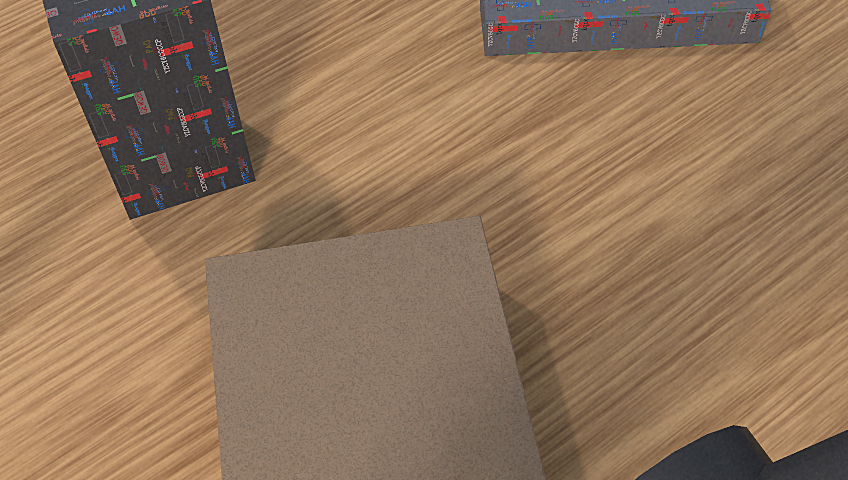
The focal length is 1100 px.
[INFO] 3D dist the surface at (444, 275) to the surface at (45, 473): 0.252 m
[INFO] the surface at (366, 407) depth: 0.568 m
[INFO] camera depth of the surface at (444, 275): 0.611 m
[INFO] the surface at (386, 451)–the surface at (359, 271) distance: 0.108 m
